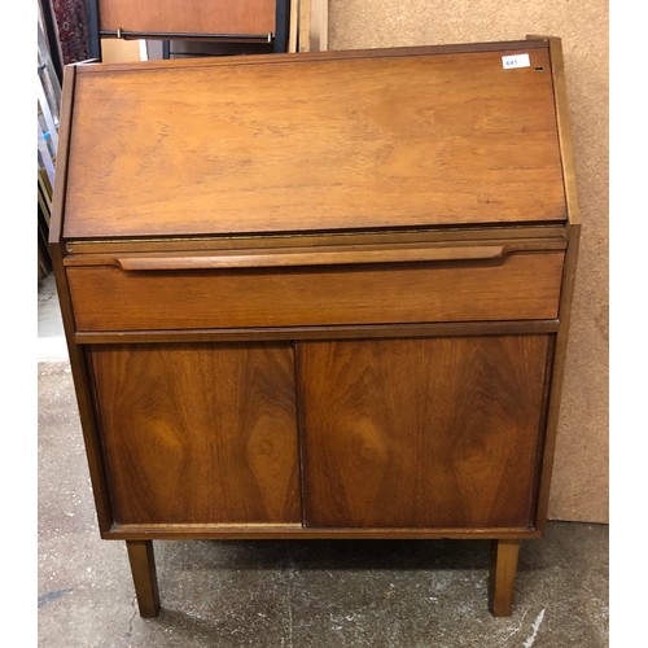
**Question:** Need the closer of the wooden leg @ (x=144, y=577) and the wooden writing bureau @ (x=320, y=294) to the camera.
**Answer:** The wooden writing bureau.

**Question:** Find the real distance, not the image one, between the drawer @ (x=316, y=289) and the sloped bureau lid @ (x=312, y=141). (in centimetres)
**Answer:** 22 cm.

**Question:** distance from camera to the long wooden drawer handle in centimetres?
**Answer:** 140 cm.

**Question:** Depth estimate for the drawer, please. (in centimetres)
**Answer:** 143 cm.

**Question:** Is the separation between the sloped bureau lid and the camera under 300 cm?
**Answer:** Yes.

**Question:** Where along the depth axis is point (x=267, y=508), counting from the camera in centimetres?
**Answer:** 159 cm.

